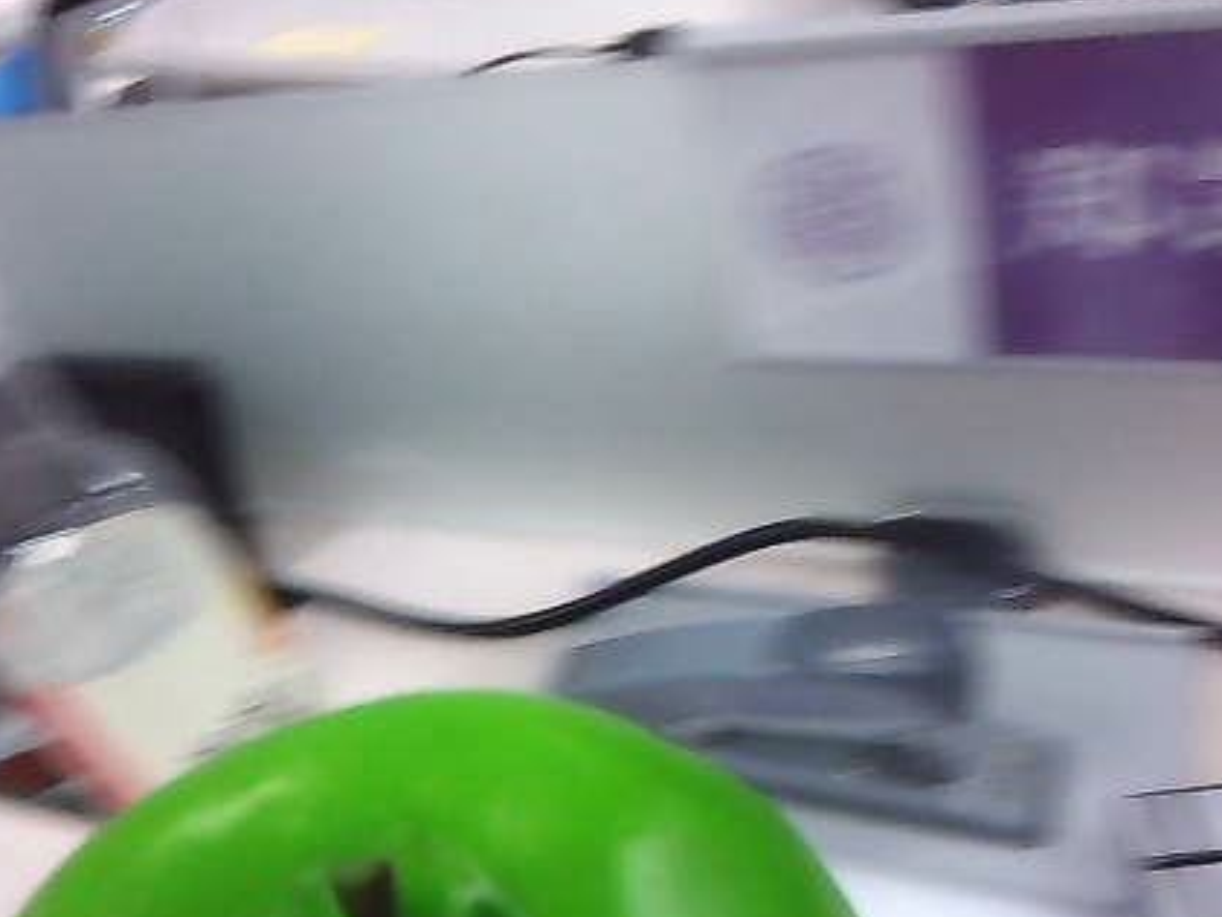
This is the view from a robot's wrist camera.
Input: Roughly how long would you say the grey stapler seen at <837, 706> is in centimetres?
Output: 12.4 cm
Input: What is the depth value of the grey stapler seen at <837, 706> in centimetres?
Output: 32.0 cm
